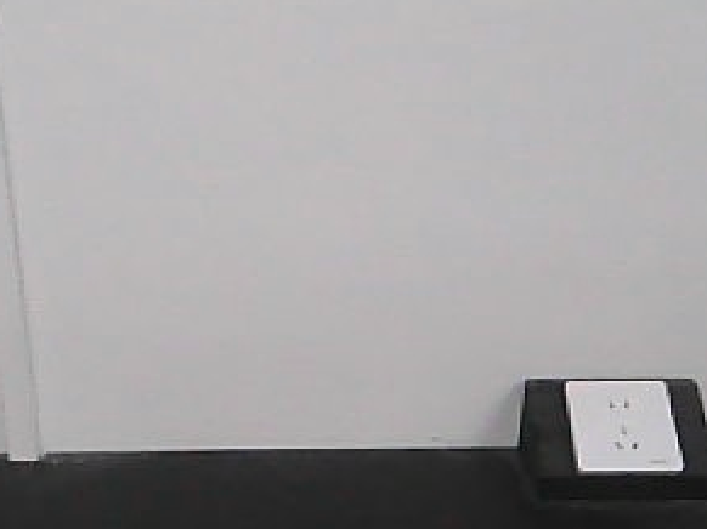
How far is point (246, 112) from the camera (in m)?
0.931
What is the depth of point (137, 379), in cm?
102.7
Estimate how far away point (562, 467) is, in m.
0.970
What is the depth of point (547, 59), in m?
0.919
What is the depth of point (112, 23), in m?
0.901
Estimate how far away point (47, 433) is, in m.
1.042
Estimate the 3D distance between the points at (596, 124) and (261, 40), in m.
0.270
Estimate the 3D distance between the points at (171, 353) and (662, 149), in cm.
43.4
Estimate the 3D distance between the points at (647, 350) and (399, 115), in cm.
29.7
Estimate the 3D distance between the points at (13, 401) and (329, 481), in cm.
27.7
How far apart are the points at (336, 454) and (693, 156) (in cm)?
38.8
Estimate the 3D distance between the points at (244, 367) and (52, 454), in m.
0.186
